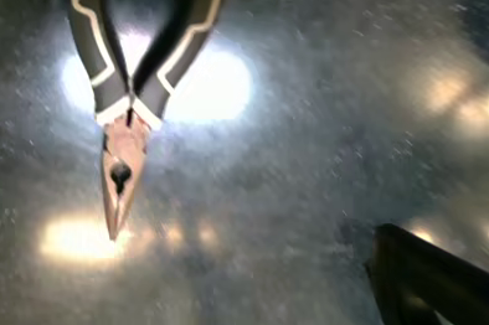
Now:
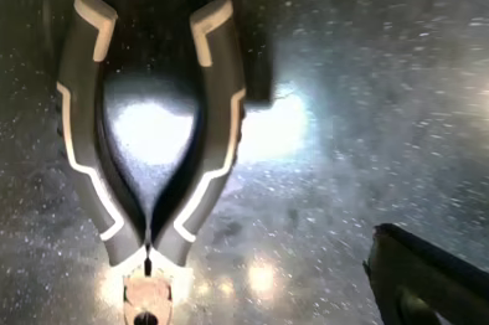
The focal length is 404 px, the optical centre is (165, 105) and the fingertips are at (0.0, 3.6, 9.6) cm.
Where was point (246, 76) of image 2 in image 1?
out of view
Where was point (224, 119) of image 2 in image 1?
out of view
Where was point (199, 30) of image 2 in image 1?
out of view
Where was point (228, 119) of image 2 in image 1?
out of view
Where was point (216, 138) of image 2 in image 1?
out of view
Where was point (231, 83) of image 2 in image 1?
out of view
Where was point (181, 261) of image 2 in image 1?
[160, 112]
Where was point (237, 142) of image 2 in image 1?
[220, 3]
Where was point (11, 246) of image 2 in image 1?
[2, 96]
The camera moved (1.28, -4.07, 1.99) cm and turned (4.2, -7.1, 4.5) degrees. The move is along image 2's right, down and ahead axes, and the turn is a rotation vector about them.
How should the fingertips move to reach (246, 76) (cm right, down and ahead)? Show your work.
In image 1: out of view, so can't triangulate
Estimated depth ≈ 13.2 cm
Right of the camera = (x - centre x) · depth / focal length = (246 - 165) · 13.2 / 404 = 2.6 cm
Down from the camera = (y - centre y) · depth / focal length = (76 - 105) · 13.2 / 404 = -0.9 cm
From the fingertips = (right, down, depth) - fingertips = (2.6, -0.9, 13.2) - (0.0, 3.6, 9.6) = (2.6, -4.5, 3.6) cm
Between the fingers? no
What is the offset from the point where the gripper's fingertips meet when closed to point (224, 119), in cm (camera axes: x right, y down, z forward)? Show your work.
In image 1: out of view, so can't triangulate
Estimated depth ≈ 12.0 cm
Right of the camera = (x - centre x) · depth / focal length = (224 - 165) · 12.0 / 404 = 1.8 cm
Down from the camera = (y - centre y) · depth / focal length = (119 - 105) · 12.0 / 404 = 0.4 cm
From the fingertips = (right, down, depth) - fingertips = (1.8, 0.4, 12.0) - (0.0, 3.6, 9.6) = (1.8, -3.2, 2.4) cm
Between the fingers? no
